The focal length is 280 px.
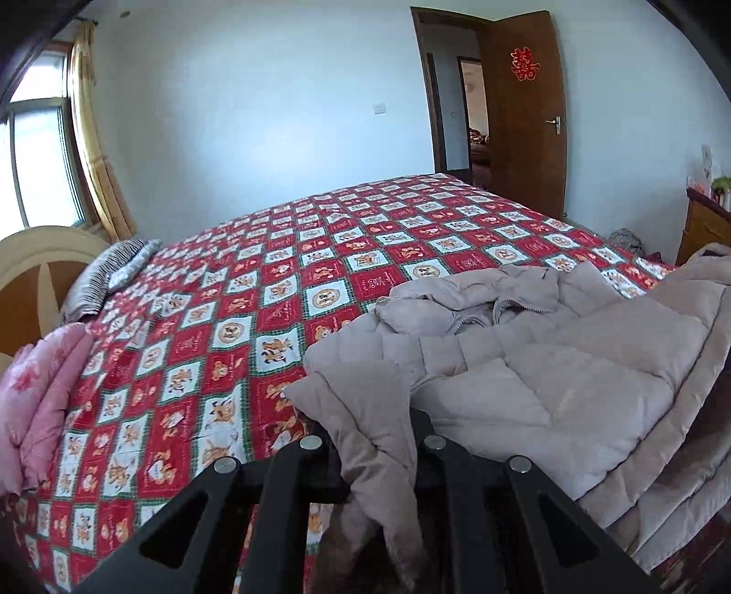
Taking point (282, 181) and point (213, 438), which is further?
point (282, 181)

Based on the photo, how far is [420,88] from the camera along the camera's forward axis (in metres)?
1.75

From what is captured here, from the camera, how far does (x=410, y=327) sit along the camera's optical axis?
13.33 inches

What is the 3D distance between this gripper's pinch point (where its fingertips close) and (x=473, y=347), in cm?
20.8

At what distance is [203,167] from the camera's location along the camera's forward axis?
1.66m

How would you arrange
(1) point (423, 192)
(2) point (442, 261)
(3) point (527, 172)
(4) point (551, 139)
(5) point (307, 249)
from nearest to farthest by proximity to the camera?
(2) point (442, 261) < (5) point (307, 249) < (1) point (423, 192) < (4) point (551, 139) < (3) point (527, 172)

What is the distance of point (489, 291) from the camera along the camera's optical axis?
37.4 centimetres

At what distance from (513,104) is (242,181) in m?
2.43

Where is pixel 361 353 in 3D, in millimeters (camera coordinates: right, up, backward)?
(-8, -43, -310)

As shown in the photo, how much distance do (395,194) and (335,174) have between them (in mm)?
1226

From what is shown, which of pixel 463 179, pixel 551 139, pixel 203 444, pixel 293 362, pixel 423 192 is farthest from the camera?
pixel 463 179

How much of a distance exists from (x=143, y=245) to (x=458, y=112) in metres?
4.31

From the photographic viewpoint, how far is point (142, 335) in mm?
502

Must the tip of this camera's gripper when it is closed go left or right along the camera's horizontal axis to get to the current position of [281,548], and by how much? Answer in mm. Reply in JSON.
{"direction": "left", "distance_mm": 18}

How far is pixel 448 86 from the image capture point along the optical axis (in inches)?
118.60

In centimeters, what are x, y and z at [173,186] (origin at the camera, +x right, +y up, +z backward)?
(-152.5, 100.7, -164.5)

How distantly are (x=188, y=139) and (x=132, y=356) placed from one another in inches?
76.89

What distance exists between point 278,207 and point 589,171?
2.22 meters

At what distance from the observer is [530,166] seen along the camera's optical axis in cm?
196.3

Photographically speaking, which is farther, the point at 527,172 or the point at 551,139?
the point at 527,172

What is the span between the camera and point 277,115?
1632mm

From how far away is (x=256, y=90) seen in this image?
1459 millimetres

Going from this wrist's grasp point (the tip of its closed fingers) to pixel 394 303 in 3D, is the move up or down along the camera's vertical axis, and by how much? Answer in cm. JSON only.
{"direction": "up", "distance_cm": 4.9}

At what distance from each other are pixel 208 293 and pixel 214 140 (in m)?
1.75

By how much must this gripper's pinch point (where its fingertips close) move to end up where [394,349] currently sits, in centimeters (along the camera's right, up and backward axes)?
(3.0, -0.4, -18.1)

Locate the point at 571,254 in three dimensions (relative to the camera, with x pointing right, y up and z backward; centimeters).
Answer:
(46.5, 13.7, -51.3)

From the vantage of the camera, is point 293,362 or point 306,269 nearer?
point 293,362
